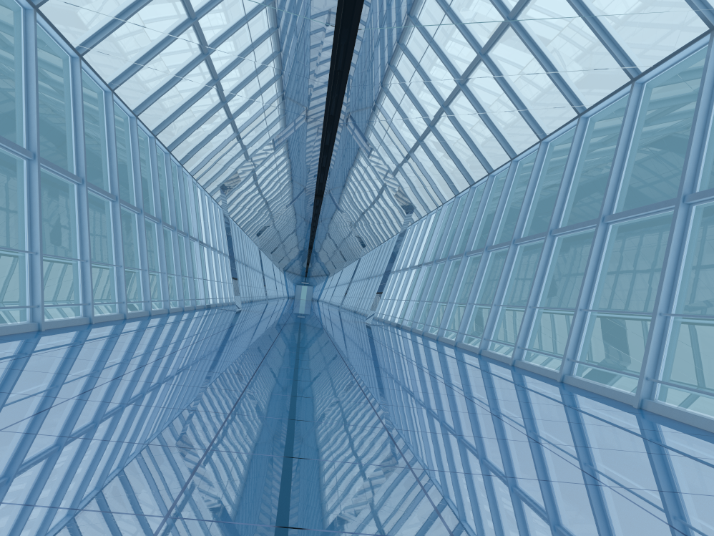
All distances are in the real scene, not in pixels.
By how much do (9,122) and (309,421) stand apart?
33.9m

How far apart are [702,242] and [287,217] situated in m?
25.3

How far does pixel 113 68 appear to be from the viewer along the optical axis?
1063 centimetres

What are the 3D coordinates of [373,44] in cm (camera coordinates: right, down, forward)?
(19, -253, 670)

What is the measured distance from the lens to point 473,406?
19.0ft

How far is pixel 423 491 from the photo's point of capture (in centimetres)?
308

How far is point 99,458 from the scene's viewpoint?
9.95 feet

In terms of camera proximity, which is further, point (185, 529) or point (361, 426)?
point (361, 426)

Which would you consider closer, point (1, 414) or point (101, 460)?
point (101, 460)

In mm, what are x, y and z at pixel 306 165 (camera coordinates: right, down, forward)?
(-1187, -2333, 14222)

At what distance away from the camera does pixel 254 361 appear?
24.5 feet

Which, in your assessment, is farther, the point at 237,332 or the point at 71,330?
the point at 237,332

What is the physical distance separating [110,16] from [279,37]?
281 cm

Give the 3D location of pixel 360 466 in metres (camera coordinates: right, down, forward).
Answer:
(0.02, 0.92, 3.40)

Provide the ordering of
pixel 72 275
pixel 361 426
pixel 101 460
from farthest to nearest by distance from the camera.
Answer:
pixel 72 275, pixel 361 426, pixel 101 460

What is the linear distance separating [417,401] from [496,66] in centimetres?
457

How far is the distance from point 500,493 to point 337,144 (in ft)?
30.2

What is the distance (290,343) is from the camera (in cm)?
1074

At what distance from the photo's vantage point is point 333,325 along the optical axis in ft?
63.5

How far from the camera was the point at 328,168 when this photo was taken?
48.3 feet

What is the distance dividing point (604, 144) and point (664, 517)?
3628 cm

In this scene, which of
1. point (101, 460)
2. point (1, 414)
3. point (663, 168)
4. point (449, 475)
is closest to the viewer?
point (101, 460)

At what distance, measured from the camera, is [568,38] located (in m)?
7.09
